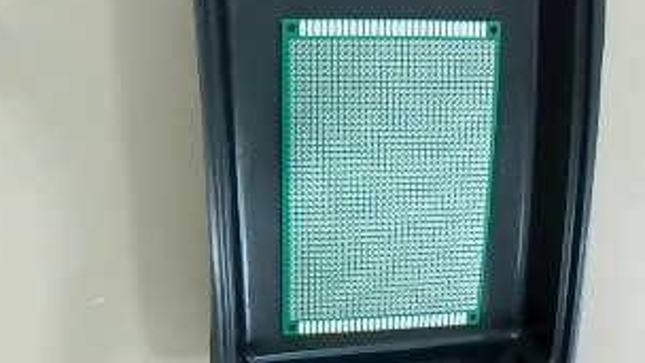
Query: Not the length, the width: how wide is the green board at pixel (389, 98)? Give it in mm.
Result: ~79 millimetres.
